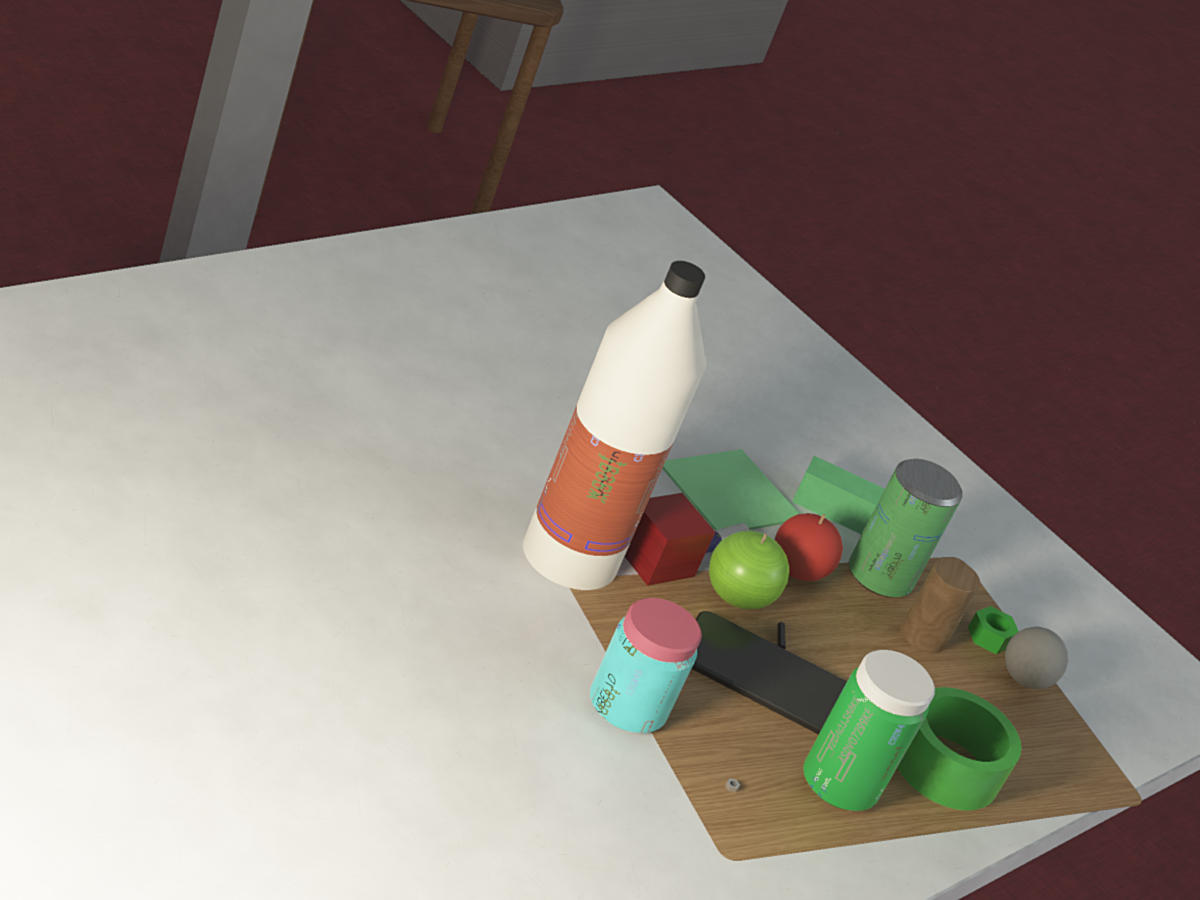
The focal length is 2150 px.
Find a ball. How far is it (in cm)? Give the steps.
Location: (1036, 657)
Endpoints: (1005, 658), (1067, 658)
Size in the image = 1067 - 1005 = 62 px
Actual size ≈ 5.5 cm
Depth = focal length · actual size / size in the image = 2150 · 5.5 / 62 = 190.7 cm
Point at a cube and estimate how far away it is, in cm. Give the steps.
Location: (669, 540)
Endpoints: (652, 584), (688, 500)
Size in the image = √((688 - 652)² + (584 - 500)²) = 91 px
Actual size ≈ 8.3 cm
Depth = focal length · actual size / size in the image = 2150 · 8.3 / 91 = 196.1 cm
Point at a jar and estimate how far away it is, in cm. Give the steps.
Location: (869, 730)
Endpoints: (827, 802), (909, 658)
Size in the image = √((909 - 827)² + (802 - 658)²) = 166 px
Actual size ≈ 13.7 cm
Depth = focal length · actual size / size in the image = 2150 · 13.7 / 166 = 177.4 cm
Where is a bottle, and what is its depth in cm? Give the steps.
Location: (620, 435)
Endpoints: (577, 404), (673, 442)
Size in the image = √((673 - 577)² + (442 - 404)²) = 103 px
Actual size ≈ 8.6 cm
Depth = focal length · actual size / size in the image = 2150 · 8.6 / 103 = 179.5 cm
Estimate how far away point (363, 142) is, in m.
3.82
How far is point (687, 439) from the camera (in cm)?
211.2
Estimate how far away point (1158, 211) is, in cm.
469.7
